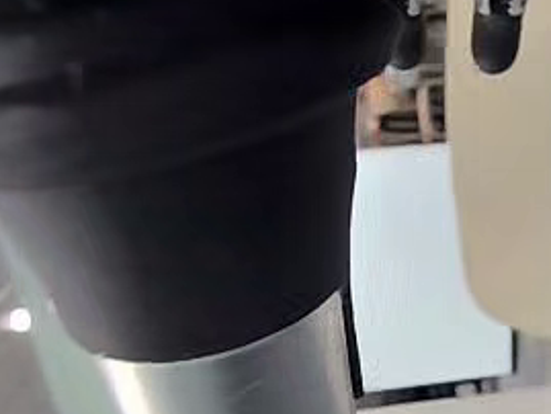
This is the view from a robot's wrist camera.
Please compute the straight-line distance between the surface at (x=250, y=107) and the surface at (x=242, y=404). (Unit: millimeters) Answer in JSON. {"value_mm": 35}
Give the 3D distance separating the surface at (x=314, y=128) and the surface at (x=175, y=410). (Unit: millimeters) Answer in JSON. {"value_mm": 36}
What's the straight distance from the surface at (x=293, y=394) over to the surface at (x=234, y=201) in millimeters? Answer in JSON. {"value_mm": 27}
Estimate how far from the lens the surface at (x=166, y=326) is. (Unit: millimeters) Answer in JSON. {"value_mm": 68}
